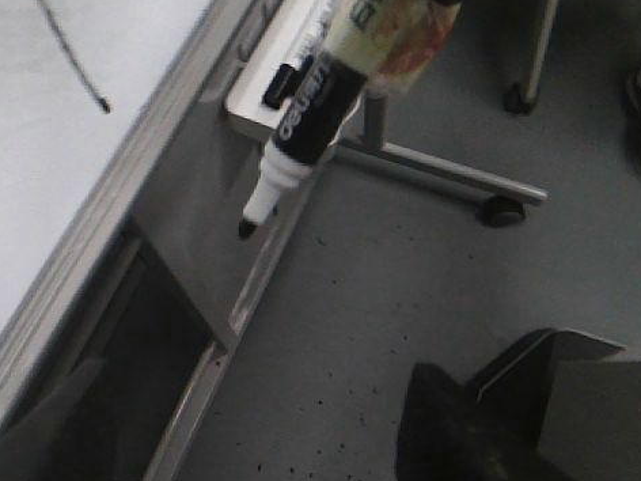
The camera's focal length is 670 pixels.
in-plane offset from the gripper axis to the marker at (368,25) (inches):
right 1.1 / up 2.3
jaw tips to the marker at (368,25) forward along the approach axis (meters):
0.069
